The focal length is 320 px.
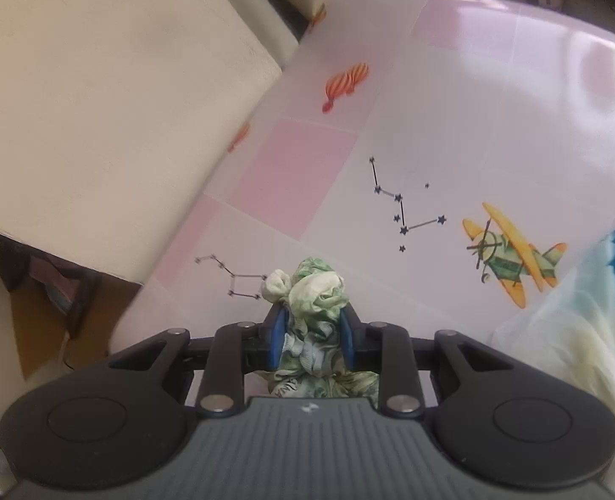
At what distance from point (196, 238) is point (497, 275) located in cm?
25.2

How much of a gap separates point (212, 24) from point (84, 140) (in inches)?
7.66

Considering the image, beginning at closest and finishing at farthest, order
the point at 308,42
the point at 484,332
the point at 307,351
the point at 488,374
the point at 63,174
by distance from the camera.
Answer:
1. the point at 488,374
2. the point at 307,351
3. the point at 484,332
4. the point at 63,174
5. the point at 308,42

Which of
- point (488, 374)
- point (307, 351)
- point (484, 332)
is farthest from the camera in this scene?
point (484, 332)

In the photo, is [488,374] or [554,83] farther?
[554,83]

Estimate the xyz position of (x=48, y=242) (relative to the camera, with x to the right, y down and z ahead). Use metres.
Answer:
(-0.261, -0.004, 0.237)

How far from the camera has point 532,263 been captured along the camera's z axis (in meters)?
0.15

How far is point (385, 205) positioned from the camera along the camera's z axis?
0.679 ft

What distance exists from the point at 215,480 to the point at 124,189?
34.7cm

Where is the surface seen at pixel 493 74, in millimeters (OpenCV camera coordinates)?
(148, -139, 189)

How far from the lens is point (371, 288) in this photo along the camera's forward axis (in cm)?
19.5

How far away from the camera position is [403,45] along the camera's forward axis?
0.785 feet

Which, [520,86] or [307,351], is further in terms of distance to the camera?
[520,86]

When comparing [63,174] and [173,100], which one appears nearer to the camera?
[63,174]

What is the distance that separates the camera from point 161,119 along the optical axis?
307mm

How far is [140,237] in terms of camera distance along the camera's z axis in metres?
0.33

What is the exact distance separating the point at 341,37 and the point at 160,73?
20.0 cm

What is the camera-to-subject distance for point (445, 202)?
18.7 cm

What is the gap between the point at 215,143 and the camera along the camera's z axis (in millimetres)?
320

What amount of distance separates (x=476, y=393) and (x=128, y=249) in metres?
0.35

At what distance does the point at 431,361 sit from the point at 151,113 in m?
0.35

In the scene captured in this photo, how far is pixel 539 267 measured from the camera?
0.15 metres

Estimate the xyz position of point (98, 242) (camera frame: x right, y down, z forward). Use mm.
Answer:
(-227, -6, 288)
